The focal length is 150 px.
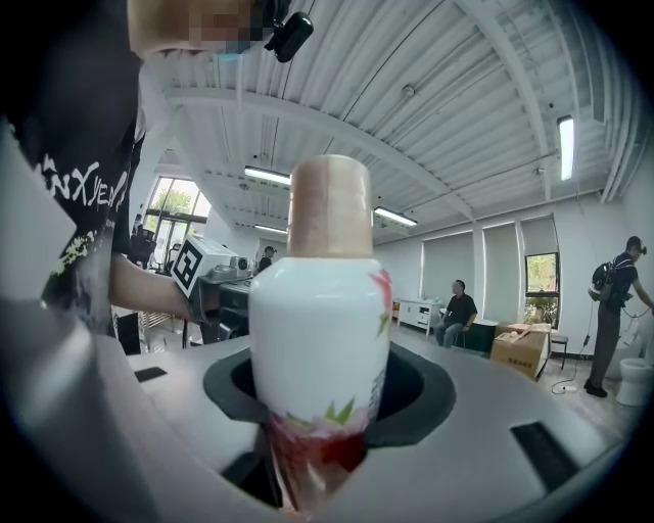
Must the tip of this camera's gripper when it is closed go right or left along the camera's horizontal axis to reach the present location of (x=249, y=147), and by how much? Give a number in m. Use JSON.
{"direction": "left", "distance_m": 1.238}

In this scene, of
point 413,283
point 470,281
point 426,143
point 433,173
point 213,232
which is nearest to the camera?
point 426,143

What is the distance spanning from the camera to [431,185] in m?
2.12

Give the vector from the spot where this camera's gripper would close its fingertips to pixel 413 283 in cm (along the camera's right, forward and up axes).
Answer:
(271.8, 441.2, -73.8)

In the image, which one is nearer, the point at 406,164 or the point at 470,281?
the point at 406,164

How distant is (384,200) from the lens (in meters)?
3.26

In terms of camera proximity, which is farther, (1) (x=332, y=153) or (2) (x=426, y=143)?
(1) (x=332, y=153)

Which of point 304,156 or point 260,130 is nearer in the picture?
point 260,130

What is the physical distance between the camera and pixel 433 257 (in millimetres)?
4041

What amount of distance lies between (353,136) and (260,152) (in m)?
1.53

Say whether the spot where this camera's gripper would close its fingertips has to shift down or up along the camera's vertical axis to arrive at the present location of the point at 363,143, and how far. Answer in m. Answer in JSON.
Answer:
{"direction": "up", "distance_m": 1.487}

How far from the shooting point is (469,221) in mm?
2935

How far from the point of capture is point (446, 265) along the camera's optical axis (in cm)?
365.6

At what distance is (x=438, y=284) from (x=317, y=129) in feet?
14.87

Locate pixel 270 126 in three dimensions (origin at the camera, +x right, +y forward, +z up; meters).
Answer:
(-0.770, 1.604, 1.764)

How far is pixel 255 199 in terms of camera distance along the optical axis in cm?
385.9

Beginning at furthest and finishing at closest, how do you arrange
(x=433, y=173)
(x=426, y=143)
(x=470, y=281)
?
(x=470, y=281)
(x=433, y=173)
(x=426, y=143)

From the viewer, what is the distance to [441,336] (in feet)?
7.04

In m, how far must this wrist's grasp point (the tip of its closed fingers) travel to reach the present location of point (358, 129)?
2.25

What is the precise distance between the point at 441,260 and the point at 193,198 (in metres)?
10.36

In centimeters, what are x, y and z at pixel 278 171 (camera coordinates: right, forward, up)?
(-92.9, 258.1, 163.8)

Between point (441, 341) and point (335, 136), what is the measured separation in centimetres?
351.4

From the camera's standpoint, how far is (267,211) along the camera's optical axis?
4679 mm

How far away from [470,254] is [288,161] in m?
4.57

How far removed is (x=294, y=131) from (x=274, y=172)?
28.32 inches

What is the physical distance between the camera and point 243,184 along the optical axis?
2486 mm

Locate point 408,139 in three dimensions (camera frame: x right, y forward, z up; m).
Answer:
(1.042, 1.578, 1.555)
